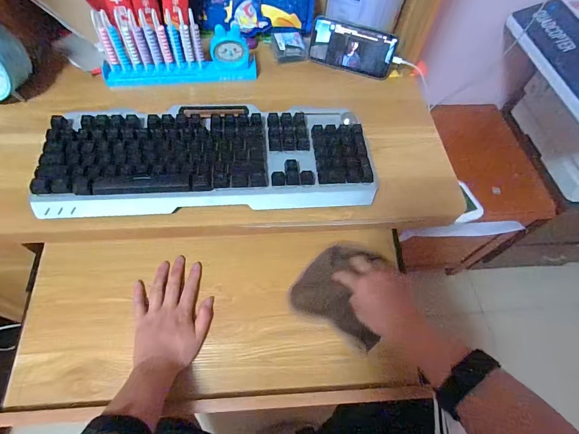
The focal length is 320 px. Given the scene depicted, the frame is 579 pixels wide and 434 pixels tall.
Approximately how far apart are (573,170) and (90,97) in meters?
1.028

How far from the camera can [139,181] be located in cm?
41.0

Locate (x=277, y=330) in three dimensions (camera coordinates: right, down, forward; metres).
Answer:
(-0.019, 0.177, 0.508)

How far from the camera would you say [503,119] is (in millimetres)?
934

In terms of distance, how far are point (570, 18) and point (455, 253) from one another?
73.2 centimetres

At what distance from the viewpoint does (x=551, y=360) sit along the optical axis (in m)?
1.527

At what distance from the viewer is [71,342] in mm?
474

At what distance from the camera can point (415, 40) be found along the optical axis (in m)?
0.547

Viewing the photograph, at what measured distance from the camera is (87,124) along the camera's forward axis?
0.439 meters

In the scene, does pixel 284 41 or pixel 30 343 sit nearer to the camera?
pixel 30 343

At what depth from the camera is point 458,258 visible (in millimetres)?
1167

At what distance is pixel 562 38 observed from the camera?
0.669 m

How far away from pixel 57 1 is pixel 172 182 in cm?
36.9

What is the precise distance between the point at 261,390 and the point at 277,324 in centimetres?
9.6

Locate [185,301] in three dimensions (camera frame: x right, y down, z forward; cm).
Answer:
(-15.8, 12.8, 49.2)

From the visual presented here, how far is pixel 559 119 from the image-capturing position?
768 millimetres

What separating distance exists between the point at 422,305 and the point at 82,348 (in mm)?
1151

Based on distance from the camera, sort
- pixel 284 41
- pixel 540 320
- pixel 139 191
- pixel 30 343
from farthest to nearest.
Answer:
1. pixel 540 320
2. pixel 284 41
3. pixel 30 343
4. pixel 139 191

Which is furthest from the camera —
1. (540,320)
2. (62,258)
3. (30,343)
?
(540,320)

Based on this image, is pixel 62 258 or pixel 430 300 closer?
pixel 62 258

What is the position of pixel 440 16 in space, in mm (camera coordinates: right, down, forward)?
(389, -516, 836)

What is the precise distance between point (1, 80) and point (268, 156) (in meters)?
0.413

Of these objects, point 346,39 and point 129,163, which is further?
point 346,39
